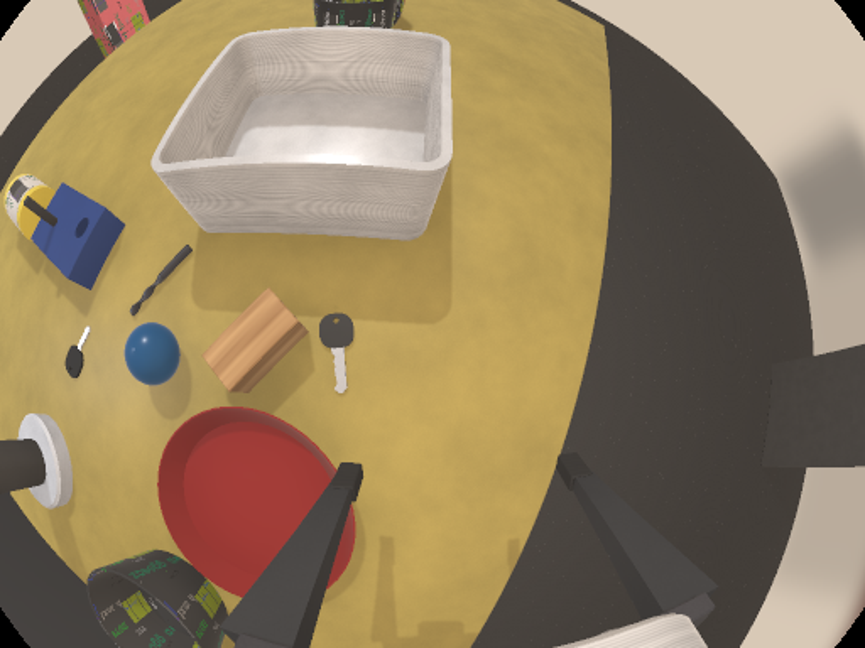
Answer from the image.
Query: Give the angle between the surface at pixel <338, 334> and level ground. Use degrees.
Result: Approx. 0°.
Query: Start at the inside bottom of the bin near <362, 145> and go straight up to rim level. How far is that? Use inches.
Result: Approx. 3.0 inches.
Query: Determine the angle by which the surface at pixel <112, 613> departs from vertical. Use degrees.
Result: Approx. 8°.
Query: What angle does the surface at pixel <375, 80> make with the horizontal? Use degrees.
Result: Approx. 90°.
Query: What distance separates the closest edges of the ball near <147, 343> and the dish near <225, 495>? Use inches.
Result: Approx. 1.3 inches.
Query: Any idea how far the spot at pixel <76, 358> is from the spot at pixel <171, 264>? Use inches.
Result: Approx. 5.3 inches.
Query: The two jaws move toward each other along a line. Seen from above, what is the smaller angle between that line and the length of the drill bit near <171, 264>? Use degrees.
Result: Approx. 47°.
